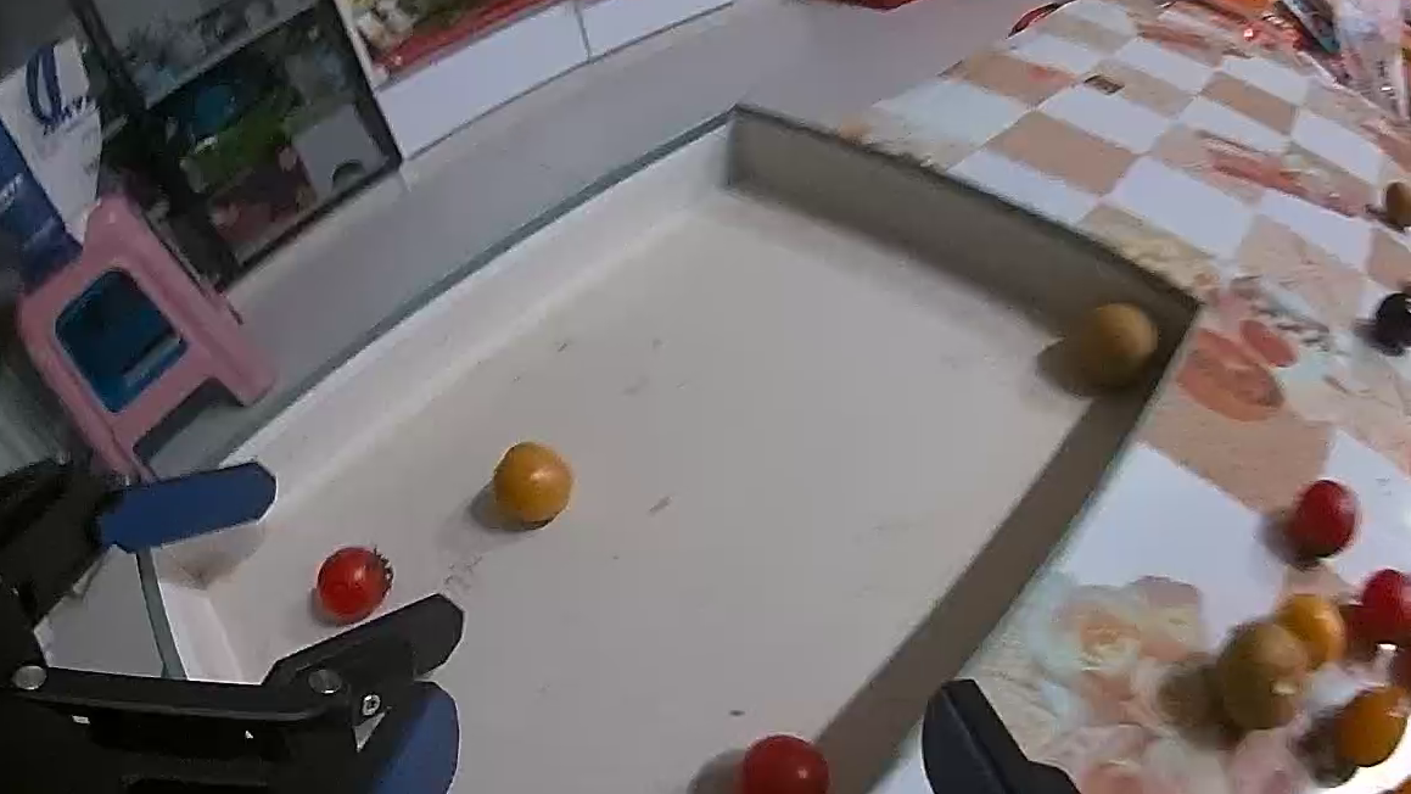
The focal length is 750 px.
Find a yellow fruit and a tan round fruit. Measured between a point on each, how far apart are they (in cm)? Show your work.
Yellow fruit: pixel (1304, 615), depth ≈ 14.1 cm
Tan round fruit: pixel (533, 477), depth ≈ 19.6 cm
Offset across the image ≈ 20.1 cm
Depth offset = 19.6 - 14.1 = 5.5 cm
Total distance = sqrt(offset across the image^2 + depth offset^2) = sqrt(20.1^2 + 5.5^2) = 20.8 cm
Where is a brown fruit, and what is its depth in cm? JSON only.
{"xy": [1115, 340], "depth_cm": 19.6}
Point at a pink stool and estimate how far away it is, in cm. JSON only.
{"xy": [121, 329], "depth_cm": 103.0}
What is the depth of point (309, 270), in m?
1.385
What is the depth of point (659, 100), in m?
1.555
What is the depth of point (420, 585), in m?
0.203
